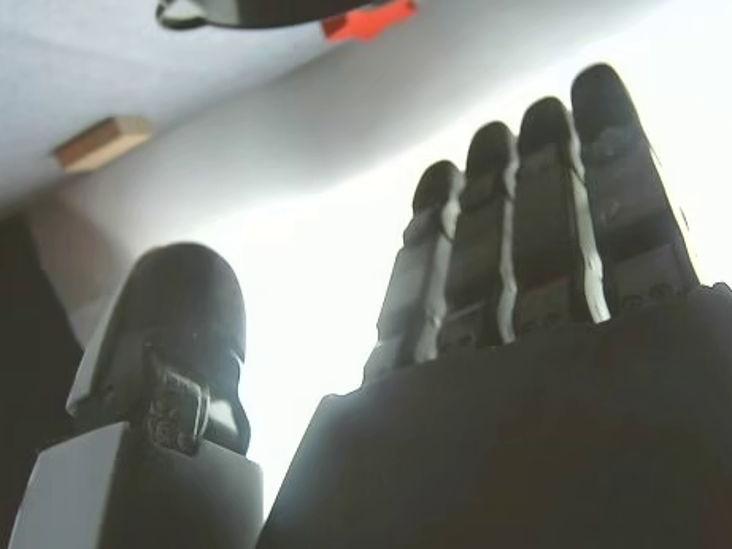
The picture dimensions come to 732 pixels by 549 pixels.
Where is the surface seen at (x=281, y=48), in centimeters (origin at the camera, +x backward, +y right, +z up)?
(-34.9, -5.4, 14.8)

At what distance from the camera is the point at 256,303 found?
1.512 feet

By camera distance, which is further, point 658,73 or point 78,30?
point 658,73

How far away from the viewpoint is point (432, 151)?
0.39 metres

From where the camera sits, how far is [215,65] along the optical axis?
33.7 centimetres

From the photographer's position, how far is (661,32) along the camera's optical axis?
318mm

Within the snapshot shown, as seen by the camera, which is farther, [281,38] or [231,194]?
[231,194]

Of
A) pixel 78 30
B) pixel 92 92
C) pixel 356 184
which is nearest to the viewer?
pixel 78 30

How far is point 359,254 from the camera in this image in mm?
427

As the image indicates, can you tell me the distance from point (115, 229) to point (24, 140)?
0.467ft

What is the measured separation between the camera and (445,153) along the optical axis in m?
0.38

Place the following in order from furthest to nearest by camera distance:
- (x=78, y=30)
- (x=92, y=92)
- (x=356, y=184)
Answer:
(x=356, y=184) > (x=92, y=92) > (x=78, y=30)

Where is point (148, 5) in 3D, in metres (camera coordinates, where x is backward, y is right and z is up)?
(-0.237, -0.093, 0.116)

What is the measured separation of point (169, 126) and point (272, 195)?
9.2cm

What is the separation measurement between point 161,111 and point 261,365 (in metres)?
0.22

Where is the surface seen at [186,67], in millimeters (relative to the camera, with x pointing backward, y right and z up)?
(-324, -105, 123)

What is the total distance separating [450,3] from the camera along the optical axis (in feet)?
1.16

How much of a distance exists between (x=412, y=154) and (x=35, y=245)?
397 millimetres

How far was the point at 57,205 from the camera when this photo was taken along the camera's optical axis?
505 millimetres

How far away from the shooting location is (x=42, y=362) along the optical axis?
562mm

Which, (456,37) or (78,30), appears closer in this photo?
(78,30)

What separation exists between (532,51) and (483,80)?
3.8 cm
